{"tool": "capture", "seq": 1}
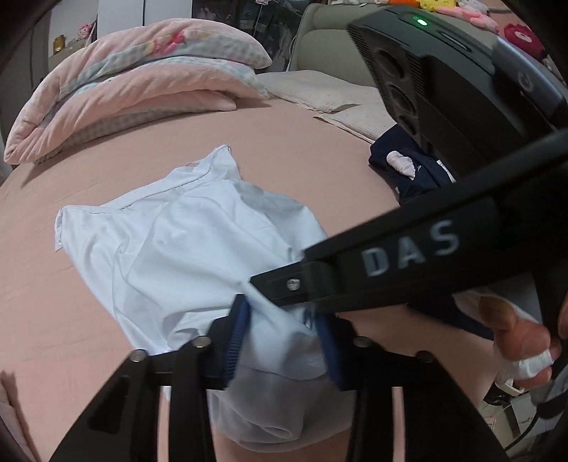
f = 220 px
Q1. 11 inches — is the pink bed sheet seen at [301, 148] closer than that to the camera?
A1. No.

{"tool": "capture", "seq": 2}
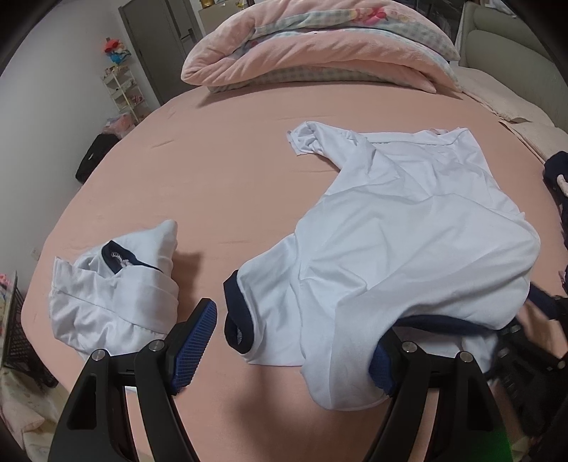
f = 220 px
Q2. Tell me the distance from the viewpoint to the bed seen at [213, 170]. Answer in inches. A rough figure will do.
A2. 14 inches.

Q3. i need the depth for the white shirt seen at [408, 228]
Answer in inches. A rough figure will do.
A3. 6 inches.

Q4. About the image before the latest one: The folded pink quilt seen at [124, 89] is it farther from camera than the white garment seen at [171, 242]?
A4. Yes.

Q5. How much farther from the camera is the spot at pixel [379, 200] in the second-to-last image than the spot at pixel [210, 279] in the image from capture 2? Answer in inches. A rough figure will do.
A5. 3 inches.

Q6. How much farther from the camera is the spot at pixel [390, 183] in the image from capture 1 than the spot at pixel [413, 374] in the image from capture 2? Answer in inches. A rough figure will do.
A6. 11 inches.

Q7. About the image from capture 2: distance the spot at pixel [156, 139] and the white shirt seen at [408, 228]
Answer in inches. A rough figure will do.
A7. 28 inches.

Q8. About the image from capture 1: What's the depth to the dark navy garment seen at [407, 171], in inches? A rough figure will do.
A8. 11 inches.

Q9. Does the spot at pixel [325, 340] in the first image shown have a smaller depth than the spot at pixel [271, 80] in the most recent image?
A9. Yes.

